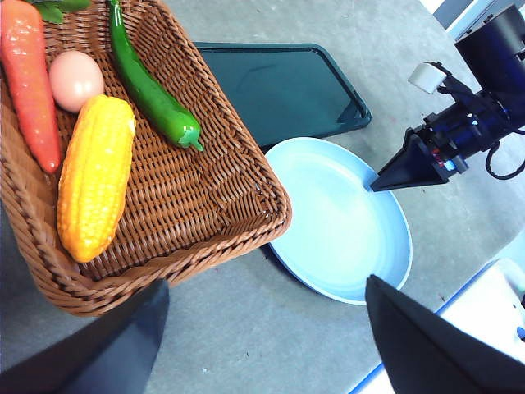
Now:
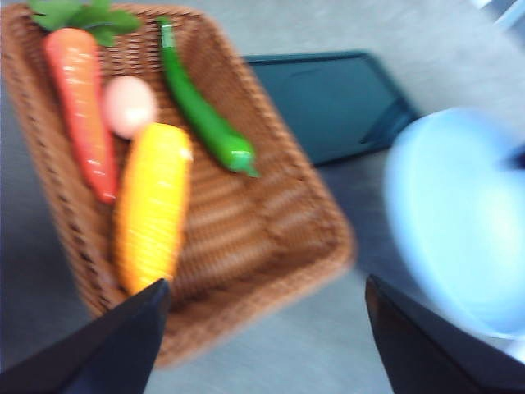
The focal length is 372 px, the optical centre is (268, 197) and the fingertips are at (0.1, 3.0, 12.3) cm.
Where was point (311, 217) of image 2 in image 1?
[254, 189]
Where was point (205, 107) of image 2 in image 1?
[154, 84]
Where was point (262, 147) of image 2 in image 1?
[210, 124]
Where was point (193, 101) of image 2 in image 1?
[142, 78]
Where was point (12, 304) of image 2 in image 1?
out of view
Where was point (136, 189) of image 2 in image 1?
[81, 156]
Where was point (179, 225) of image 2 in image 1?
[123, 190]
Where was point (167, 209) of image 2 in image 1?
[111, 174]
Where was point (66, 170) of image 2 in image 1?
[11, 138]
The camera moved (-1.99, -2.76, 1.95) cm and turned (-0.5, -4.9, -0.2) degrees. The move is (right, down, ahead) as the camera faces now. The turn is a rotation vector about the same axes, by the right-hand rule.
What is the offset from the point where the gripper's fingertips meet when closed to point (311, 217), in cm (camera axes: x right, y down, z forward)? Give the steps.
In image 1: (254, 189)
Lens distortion: small
Corrected for the turn = (254, 189) rotated by (0.5, 4.9, 0.2) degrees = (286, 186)
Parallax in y = 186 - 217 = -31 px
Pixels from centre = 186 - 197 = -11 px
Depth = (focal length * move down - pixels from centre * move ahead) / parallax = (372 * (-2.76) - (-11) * 1.95) / (-31) = (-1026.72 - (-21.45)) / (-31) = -1005.27 / (-31) = 32.4 cm
Right of the camera = (x - centre x) * depth / focal length = (311 - 268) * 32.4 / 372 = 3.7 cm
Down from the camera = (y - centre y) * depth / focal length = (217 - 197) * 32.4 / 372 = 1.7 cm
Offset = (right, down, depth) - fingertips = (3.7, 1.7, 32.4) - (0.1, 3.0, 12.3) = (3.6, -1.3, 20.1) cm
Would closing now pinch that exact spot? no
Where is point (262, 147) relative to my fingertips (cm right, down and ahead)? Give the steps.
In image 1: (210, 124)
Lens distortion: small
Corrected for the turn = (210, 124) rotated by (0.5, 4.9, 0.2) degrees = (242, 121)
Parallax in y = 121 - 147 = -26 px
Pixels from centre = 121 - 197 = -76 px
Depth = (focal length * move down - pixels from centre * move ahead) / parallax = (372 * (-2.76) - (-76) * 1.95) / (-26) = (-1026.72 - (-148.2)) / (-26) = -878.52 / (-26) = 33.8 cm
Right of the camera = (x - centre x) * depth / focal length = (262 - 268) * 33.8 / 372 = -0.5 cm
Down from the camera = (y - centre y) * depth / focal length = (147 - 197) * 33.8 / 372 = -4.5 cm
Offset = (right, down, depth) - fingertips = (-0.5, -4.5, 33.8) - (0.1, 3.0, 12.3) = (-0.6, -7.5, 21.5) cm
Would closing now pinch that exact spot? no
